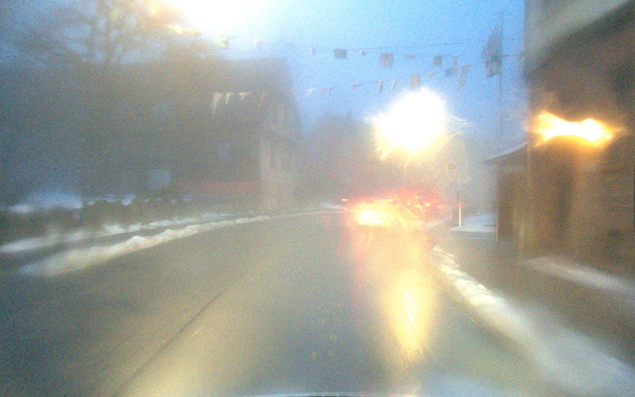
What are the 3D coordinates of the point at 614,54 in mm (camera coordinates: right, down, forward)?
(5661, -2607, 10368)

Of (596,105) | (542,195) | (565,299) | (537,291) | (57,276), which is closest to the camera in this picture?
(565,299)

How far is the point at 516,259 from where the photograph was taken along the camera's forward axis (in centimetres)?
1244

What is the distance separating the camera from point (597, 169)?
10.9 metres

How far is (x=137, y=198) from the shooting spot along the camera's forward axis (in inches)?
702

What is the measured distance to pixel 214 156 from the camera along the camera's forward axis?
3298 centimetres

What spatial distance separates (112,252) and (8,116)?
7.30 metres

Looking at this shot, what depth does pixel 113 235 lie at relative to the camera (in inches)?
602

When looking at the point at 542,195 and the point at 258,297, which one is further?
the point at 542,195

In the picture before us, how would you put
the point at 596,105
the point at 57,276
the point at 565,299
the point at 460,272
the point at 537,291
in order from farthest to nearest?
the point at 596,105 → the point at 460,272 → the point at 57,276 → the point at 537,291 → the point at 565,299

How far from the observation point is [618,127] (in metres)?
11.0

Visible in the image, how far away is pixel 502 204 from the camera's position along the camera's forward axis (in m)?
17.8

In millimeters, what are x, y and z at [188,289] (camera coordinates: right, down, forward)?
(-2025, 1348, 8021)

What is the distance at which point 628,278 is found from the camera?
31.2ft

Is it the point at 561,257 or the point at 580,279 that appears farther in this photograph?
the point at 561,257

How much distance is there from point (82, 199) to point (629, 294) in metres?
15.1

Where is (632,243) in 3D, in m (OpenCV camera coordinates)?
(5.58, 0.83, 9.62)

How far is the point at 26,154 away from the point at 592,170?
15.7 meters

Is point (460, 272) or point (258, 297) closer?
point (258, 297)

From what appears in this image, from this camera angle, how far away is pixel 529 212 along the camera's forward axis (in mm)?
14553

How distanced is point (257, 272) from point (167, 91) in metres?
13.4

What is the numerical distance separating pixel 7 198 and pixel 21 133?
158 inches

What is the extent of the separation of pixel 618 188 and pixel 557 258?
2654 mm
